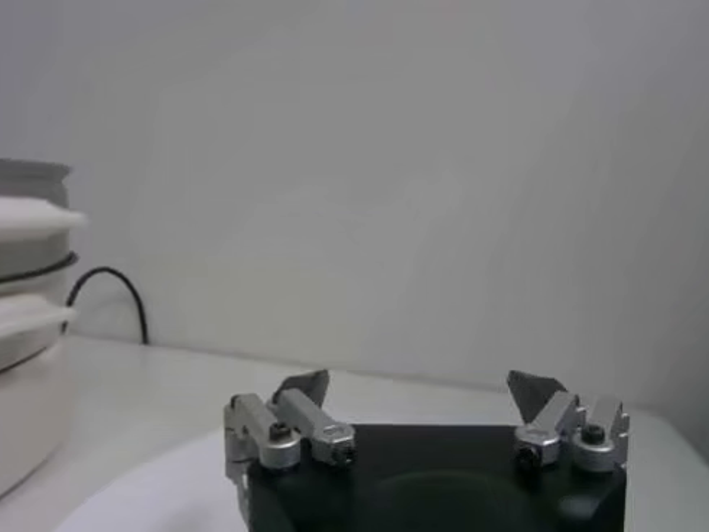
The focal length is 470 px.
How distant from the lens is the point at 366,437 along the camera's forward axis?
0.160 m

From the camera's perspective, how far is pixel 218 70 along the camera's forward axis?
1.808ft

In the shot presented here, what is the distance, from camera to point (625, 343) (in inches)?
19.27

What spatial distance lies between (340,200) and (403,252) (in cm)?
9.3

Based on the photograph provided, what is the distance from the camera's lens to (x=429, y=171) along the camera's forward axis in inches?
20.02

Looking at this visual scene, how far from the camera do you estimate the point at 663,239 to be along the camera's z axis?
463 mm

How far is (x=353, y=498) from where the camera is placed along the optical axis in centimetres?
12.8

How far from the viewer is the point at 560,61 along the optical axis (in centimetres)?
45.7

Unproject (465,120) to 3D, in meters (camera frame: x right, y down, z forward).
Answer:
(0.118, -0.153, 0.490)

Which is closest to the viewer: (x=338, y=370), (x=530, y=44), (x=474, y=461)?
(x=474, y=461)

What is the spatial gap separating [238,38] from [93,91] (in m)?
0.200

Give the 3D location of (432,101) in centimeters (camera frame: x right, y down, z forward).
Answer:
(8.3, -17.3, 49.5)

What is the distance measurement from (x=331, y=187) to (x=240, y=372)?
9.28 inches

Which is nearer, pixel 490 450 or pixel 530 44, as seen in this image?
pixel 490 450

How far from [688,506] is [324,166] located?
455 millimetres

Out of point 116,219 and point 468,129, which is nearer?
point 468,129

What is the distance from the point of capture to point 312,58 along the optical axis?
52.0 centimetres

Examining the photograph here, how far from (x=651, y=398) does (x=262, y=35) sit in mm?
590

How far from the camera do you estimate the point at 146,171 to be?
0.596 meters

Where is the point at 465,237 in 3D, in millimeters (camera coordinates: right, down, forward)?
(123, -31, 511)

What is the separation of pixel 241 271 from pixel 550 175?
0.370 metres

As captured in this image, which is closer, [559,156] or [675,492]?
[675,492]

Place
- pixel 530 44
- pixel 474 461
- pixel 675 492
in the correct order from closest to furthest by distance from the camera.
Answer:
pixel 474 461, pixel 675 492, pixel 530 44
